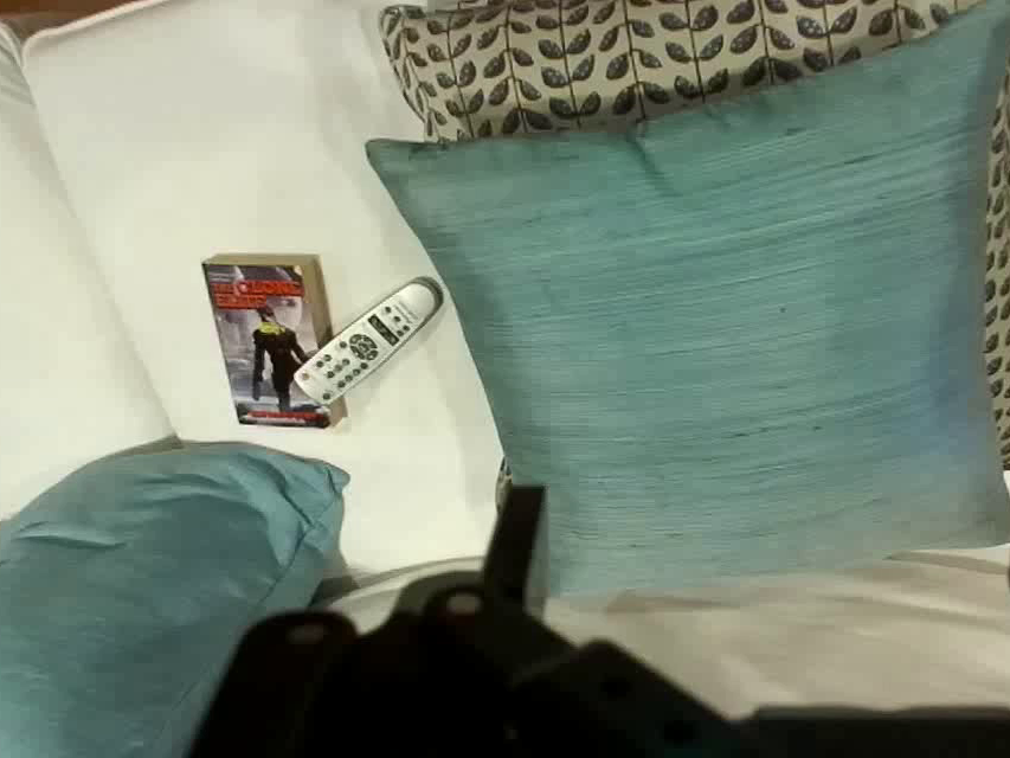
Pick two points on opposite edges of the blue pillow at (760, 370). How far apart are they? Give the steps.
Real span ≈ 31.5 cm
Edge pixels: (700, 110), (806, 570)
Apparent span = sqrt((806 - 700)^2 + (570 - 110)^2) = 472 px
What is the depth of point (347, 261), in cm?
83.4
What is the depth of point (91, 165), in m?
0.845
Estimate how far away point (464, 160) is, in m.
0.510
